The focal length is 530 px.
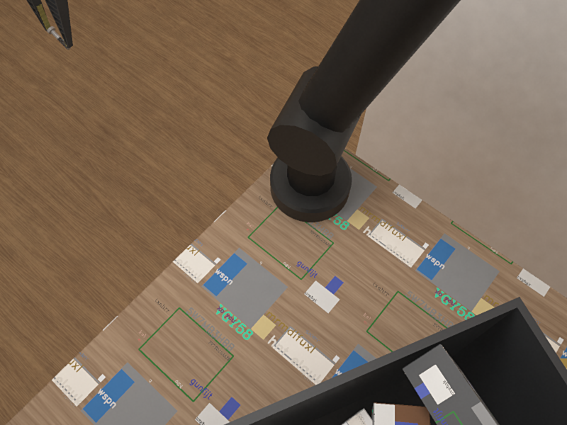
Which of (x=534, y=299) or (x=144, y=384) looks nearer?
(x=144, y=384)

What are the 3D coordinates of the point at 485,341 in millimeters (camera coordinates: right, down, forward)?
(203, 129, 527)

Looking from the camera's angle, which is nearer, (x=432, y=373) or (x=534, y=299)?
(x=432, y=373)

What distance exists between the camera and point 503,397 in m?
0.532

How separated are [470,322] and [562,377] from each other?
3.19 inches

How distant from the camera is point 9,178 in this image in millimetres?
1805

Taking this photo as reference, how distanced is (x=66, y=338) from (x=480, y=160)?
126.1cm

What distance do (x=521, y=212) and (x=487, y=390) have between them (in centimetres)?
46.3

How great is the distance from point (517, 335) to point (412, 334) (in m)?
0.205

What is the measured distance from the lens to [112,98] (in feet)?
6.475

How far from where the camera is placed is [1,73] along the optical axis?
2.024m

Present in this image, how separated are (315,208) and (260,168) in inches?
45.29

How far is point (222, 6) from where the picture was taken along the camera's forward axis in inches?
87.03

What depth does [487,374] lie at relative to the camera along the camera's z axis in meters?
0.549

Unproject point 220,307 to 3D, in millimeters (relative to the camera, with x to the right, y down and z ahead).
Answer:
(-81, 121, 676)

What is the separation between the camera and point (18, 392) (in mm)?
1480

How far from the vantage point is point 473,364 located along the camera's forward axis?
57.3 centimetres

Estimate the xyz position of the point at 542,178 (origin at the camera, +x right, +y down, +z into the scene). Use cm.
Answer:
(41.4, -5.4, 84.2)

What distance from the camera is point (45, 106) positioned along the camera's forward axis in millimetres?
1952

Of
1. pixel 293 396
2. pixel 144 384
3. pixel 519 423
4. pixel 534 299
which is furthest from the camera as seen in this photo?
pixel 534 299

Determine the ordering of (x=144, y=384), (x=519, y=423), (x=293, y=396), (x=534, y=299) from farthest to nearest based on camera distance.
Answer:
1. (x=534, y=299)
2. (x=144, y=384)
3. (x=519, y=423)
4. (x=293, y=396)

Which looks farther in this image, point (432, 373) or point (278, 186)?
point (278, 186)

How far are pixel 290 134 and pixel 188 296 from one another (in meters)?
0.254
